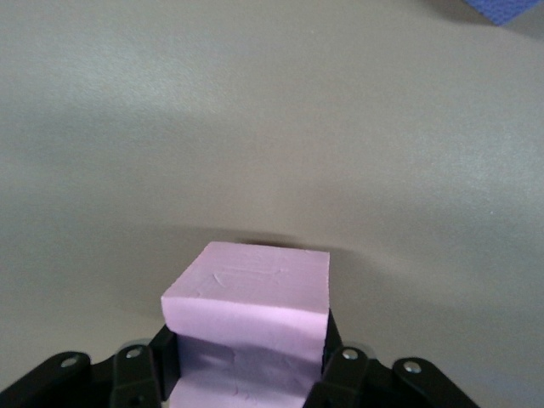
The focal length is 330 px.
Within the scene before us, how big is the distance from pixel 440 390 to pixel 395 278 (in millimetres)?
111

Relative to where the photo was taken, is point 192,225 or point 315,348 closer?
point 315,348

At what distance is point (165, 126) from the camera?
196 mm

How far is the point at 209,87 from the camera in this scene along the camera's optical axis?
0.19m

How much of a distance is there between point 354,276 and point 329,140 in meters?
0.08

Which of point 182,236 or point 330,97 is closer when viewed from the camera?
point 330,97

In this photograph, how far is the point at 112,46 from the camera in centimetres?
19.0

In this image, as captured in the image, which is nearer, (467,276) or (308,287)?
(308,287)

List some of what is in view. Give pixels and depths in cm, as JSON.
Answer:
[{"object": "pale pink block", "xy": [251, 285], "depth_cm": 13.0}]

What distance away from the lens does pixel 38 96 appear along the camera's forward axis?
199 millimetres

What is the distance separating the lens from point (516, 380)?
0.678ft

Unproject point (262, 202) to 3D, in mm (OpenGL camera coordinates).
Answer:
(-8, 3, -200)

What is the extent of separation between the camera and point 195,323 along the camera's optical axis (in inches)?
4.77

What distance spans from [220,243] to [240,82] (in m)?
0.09

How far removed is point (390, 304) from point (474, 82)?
137mm

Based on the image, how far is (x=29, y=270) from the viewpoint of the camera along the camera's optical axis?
0.22m

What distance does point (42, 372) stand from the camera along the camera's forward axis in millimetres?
100

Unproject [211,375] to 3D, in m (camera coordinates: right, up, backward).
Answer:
(-0.024, -0.064, -0.126)
